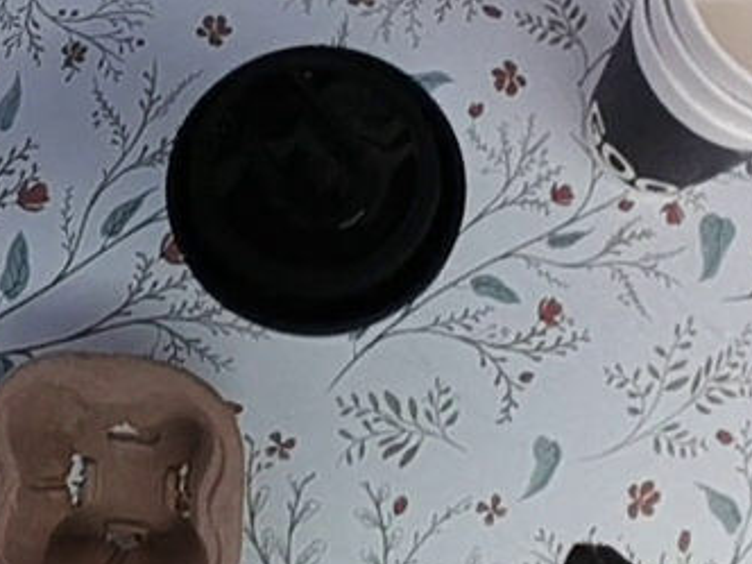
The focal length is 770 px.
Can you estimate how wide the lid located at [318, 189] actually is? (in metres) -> I'd estimate 0.087 metres.
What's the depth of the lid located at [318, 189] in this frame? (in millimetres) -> It's roughly 216 millimetres from the lens.
